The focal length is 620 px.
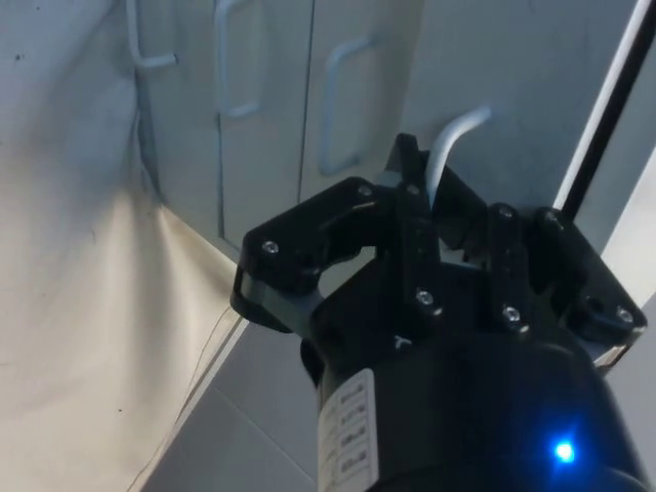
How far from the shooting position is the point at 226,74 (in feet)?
1.20

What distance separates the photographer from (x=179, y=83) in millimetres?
414

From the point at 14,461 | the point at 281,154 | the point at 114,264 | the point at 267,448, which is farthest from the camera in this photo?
the point at 267,448

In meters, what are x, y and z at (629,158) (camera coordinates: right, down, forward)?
(0.106, -0.035, 0.223)

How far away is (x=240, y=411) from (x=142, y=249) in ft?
3.18

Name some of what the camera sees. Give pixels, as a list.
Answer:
- slim white handle (451, 138)

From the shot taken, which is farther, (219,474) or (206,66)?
(219,474)

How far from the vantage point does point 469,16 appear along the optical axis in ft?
0.72

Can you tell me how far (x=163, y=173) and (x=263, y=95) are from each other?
6.18 inches

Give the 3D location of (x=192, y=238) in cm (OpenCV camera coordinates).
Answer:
(-12.3, -1.7, 55.5)

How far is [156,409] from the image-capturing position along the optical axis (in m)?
0.67

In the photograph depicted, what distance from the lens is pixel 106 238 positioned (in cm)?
49.7

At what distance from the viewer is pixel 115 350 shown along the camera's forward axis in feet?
1.91

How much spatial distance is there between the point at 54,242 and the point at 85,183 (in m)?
0.05

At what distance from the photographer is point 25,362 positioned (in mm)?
512

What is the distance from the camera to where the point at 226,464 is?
1.42 m

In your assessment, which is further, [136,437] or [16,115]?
[136,437]

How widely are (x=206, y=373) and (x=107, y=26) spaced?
1.391 feet
